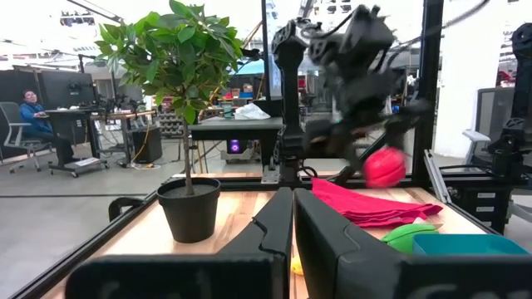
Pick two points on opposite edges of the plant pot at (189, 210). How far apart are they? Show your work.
Actual size ≈ 9.7 cm
Edge pixels: (164, 210), (216, 210)
Size in the image = 216 - 164 = 52 px
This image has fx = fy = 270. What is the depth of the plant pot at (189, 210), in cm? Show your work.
Distance from the camera = focal length × actual size / size in the image = 270 × 9.7 / 52 = 50.4 cm
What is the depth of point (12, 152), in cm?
391.9
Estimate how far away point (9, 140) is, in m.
3.701
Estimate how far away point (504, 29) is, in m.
3.146
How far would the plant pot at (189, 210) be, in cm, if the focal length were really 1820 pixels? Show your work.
Distance from the camera = focal length × actual size / size in the image = 1820 × 9.7 / 52 = 339.5 cm
